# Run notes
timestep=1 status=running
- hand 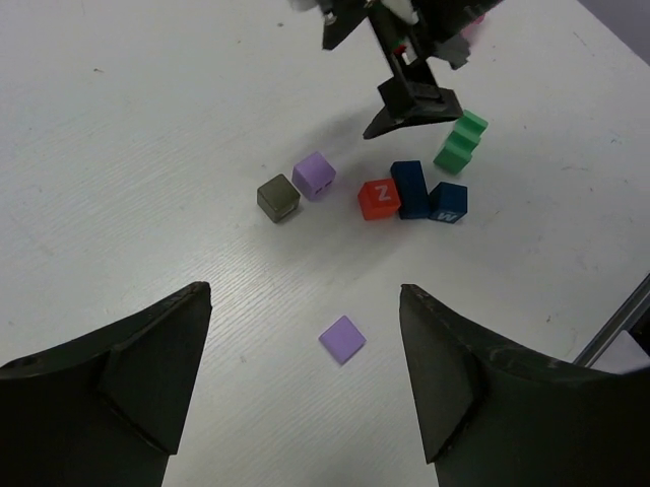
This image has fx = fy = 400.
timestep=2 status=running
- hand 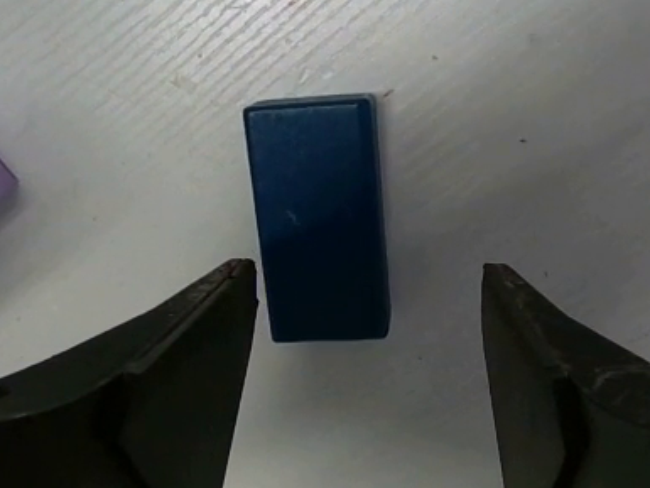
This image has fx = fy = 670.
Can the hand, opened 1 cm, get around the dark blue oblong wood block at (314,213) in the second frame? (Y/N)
N
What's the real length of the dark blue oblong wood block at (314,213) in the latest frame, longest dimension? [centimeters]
Maybe 6.0 cm.
